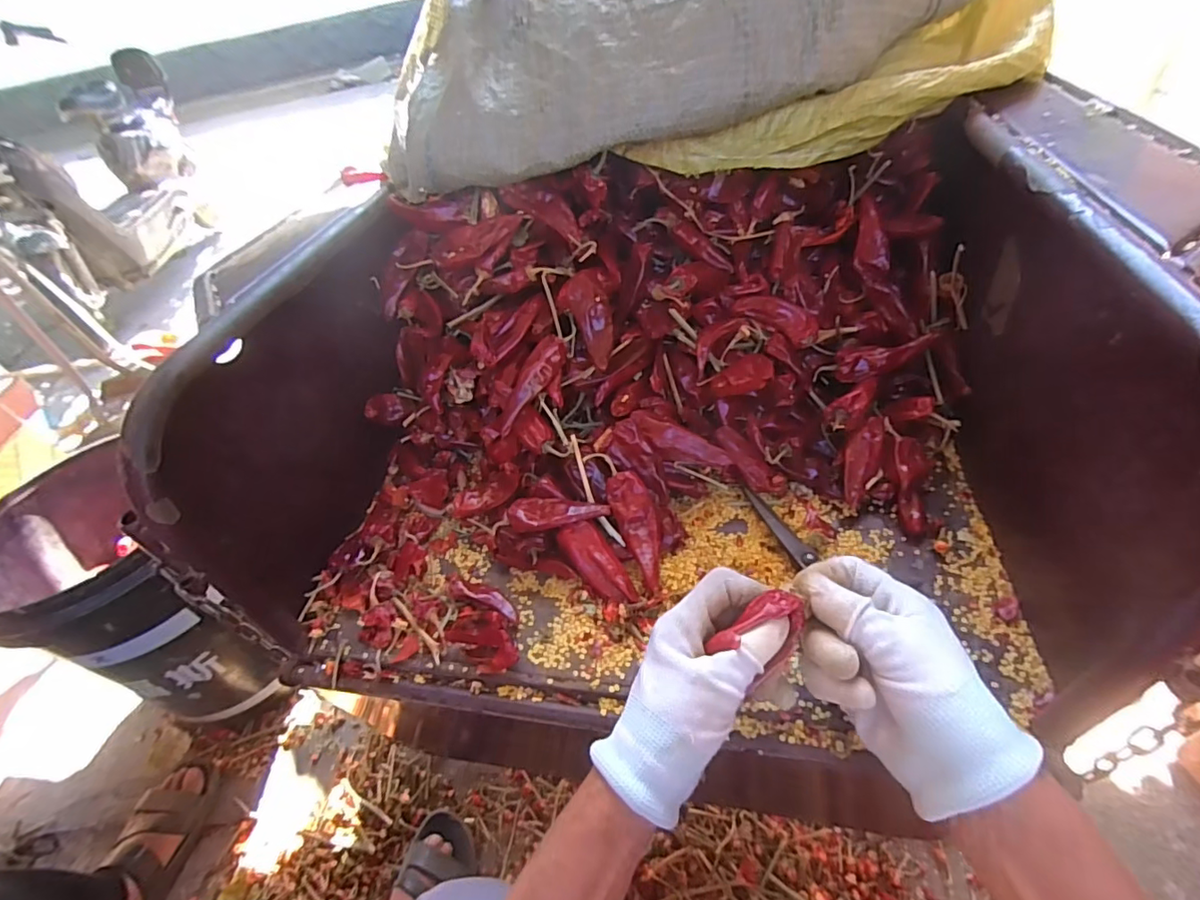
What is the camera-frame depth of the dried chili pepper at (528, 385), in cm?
46.2
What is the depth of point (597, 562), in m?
0.404
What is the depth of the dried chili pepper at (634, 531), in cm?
42.5
